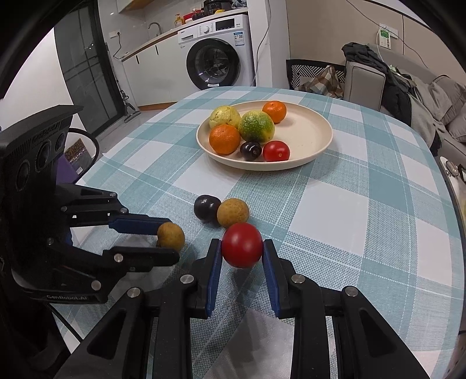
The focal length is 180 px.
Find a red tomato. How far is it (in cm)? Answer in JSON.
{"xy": [241, 241], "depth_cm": 11.1}
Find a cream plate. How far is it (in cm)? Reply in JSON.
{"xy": [306, 132], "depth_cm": 25.1}
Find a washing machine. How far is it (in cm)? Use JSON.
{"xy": [214, 55], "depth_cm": 112.1}
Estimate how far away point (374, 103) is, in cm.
62.6
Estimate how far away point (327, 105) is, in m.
0.34
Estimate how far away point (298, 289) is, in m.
0.07
